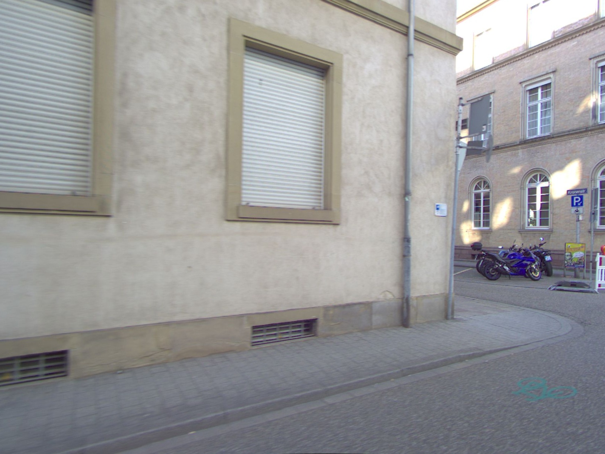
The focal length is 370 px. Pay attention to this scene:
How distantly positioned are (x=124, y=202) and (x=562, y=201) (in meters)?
17.8

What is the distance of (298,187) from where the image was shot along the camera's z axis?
17.5 ft

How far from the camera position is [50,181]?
3968 mm

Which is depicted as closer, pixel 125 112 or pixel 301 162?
pixel 125 112

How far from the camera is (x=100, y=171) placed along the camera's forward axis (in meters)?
3.97

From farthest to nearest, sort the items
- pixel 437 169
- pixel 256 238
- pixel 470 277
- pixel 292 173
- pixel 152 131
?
pixel 470 277 > pixel 437 169 > pixel 292 173 > pixel 256 238 > pixel 152 131

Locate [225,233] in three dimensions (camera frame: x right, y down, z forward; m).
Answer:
(-0.94, 0.08, 4.66)

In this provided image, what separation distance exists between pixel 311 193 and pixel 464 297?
5.39 meters

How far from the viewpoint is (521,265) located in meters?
12.7

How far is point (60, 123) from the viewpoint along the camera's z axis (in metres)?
3.99

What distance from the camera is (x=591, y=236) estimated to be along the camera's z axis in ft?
48.4

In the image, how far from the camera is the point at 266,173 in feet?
16.7

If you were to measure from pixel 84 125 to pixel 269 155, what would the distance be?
2119 millimetres

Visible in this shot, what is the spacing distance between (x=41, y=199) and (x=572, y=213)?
1560cm

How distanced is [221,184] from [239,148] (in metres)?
0.59

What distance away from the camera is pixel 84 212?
396cm

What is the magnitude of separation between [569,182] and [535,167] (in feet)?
5.96

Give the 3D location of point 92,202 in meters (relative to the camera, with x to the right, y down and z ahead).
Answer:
(-2.14, -0.24, 3.96)

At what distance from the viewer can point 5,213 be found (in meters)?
3.66

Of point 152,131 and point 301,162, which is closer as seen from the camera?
point 152,131

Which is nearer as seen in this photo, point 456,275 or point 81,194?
point 81,194

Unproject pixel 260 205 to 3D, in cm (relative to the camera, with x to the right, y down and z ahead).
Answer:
(-53, -27, 484)

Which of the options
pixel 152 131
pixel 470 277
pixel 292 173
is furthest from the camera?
pixel 470 277
